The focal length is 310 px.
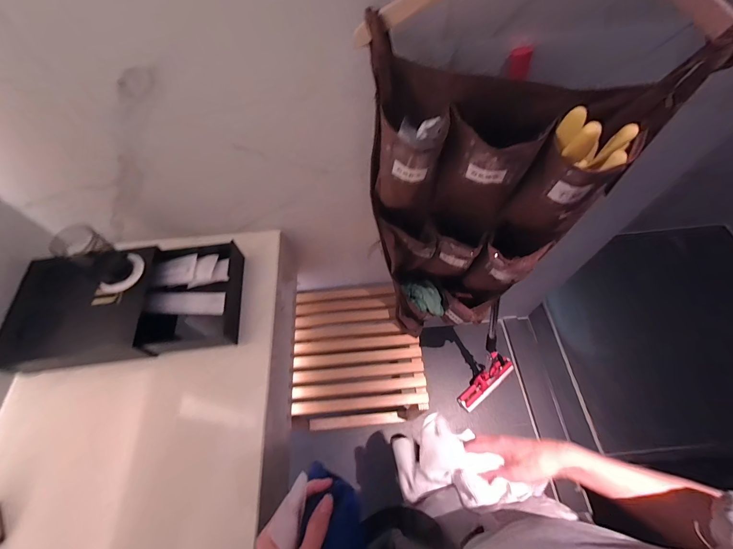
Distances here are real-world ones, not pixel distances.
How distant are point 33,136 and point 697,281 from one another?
200.8 cm

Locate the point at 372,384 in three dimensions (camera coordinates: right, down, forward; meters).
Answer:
(0.018, 0.337, 0.960)

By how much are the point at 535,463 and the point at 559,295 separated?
1276 millimetres

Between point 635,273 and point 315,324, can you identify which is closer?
point 315,324

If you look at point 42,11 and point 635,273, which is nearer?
point 42,11

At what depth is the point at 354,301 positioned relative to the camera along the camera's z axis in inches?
41.04

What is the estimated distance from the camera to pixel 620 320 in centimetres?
132.3

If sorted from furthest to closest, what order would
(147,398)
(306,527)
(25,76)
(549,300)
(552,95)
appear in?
(549,300) → (147,398) → (25,76) → (552,95) → (306,527)

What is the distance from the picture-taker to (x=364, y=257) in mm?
917

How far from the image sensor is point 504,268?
643 mm

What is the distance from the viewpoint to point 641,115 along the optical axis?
1.236 ft

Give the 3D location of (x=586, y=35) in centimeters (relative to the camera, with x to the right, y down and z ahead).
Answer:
(30.0, -32.6, 42.9)

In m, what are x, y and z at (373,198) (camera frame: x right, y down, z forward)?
(0.014, -0.148, 0.608)

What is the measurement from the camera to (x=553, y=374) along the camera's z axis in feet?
4.417

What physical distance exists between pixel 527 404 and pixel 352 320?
0.836m

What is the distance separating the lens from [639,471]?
14.46 inches

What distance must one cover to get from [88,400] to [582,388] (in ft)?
5.488

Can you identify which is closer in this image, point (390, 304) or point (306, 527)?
point (306, 527)

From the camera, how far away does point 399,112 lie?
446 millimetres

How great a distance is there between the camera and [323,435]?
127.9cm

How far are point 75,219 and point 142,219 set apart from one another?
14.1cm

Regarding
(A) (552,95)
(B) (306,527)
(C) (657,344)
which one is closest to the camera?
(B) (306,527)

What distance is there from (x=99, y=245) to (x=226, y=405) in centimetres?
74.0
